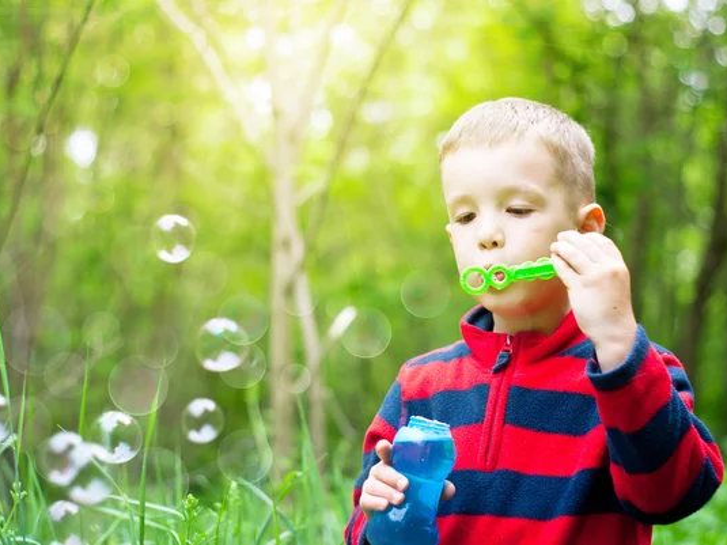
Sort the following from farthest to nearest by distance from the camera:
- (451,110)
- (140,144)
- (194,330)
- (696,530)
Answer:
1. (194,330)
2. (140,144)
3. (451,110)
4. (696,530)

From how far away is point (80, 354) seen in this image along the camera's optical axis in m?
9.78

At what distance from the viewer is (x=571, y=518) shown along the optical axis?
5.08ft

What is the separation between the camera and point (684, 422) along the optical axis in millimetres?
1406

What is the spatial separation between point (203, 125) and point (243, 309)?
5.59 meters

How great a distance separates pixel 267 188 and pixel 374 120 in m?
1.29

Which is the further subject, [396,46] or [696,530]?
[396,46]

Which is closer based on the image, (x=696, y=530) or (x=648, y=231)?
(x=696, y=530)

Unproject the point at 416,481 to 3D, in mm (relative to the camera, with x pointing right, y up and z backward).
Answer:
(84, -332, -1490)

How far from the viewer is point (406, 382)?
1.84 meters

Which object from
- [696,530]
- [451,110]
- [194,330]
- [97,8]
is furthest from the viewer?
[194,330]

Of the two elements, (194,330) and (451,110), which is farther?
(194,330)

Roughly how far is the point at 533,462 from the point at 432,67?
6776 millimetres

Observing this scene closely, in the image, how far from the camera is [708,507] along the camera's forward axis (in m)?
4.48

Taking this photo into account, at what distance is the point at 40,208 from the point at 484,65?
367cm

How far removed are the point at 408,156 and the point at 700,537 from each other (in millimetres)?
6660

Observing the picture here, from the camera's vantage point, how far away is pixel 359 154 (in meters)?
9.74

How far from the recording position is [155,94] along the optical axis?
731cm

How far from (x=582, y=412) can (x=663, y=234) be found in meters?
6.69

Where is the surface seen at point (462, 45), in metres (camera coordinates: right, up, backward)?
(0.78, 1.79, -7.38)

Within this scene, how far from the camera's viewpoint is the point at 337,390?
43.0ft

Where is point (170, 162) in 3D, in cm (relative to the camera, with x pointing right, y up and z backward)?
(-197, 113, -964)

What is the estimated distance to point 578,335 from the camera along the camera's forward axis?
1.68 metres
